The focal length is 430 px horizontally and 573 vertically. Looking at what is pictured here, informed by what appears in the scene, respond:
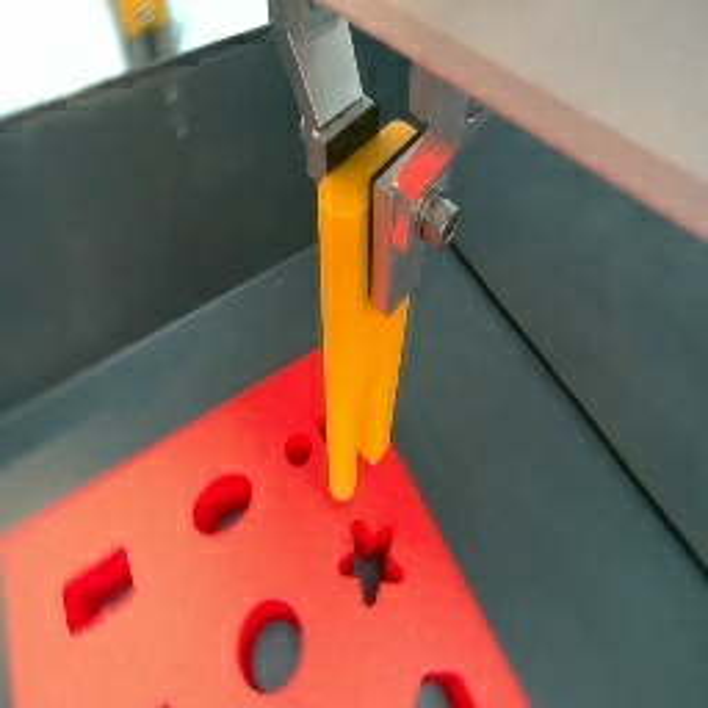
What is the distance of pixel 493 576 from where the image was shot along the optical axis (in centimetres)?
30.1

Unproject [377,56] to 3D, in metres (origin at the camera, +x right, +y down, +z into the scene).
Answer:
(0.027, -0.193, 0.371)

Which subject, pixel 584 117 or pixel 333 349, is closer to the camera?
pixel 584 117

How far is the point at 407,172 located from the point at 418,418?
249 millimetres

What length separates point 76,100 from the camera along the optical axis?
28.1 cm

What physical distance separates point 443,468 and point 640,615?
0.489 feet

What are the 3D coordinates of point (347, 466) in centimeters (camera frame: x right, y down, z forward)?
(0.1, 4.2, 21.6)

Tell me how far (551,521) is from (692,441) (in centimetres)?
10.7

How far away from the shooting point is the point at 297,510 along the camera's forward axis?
26.5cm

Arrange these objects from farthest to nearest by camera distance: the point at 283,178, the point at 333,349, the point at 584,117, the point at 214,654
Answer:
the point at 283,178
the point at 214,654
the point at 333,349
the point at 584,117

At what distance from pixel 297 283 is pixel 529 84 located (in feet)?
1.144

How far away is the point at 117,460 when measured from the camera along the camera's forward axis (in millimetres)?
324

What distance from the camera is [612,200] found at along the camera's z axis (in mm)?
339

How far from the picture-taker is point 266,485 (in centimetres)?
27.0

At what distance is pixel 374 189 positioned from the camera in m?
0.123

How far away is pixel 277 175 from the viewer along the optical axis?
0.378m

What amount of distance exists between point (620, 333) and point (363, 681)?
0.896 ft

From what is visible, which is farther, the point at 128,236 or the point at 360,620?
the point at 128,236

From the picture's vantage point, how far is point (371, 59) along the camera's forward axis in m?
0.370

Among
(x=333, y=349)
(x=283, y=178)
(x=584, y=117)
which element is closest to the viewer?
(x=584, y=117)

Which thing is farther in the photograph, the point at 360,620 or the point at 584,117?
the point at 360,620

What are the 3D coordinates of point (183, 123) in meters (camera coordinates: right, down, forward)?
(-0.121, -0.129, 0.320)

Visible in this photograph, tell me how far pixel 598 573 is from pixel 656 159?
311 millimetres
